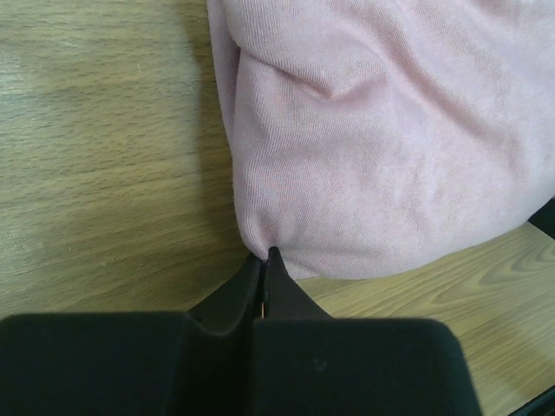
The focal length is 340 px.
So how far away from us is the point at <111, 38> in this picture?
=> It's roughly 0.105 m from the lens.
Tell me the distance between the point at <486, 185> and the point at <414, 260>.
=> It's about 0.053 m.
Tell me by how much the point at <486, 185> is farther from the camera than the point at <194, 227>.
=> Around 0.031 m deeper.
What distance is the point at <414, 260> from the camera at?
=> It's 0.162 m away.
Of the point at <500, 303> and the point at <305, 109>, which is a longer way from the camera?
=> Probably the point at <500, 303>.
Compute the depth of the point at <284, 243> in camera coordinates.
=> Close to 0.134 m.
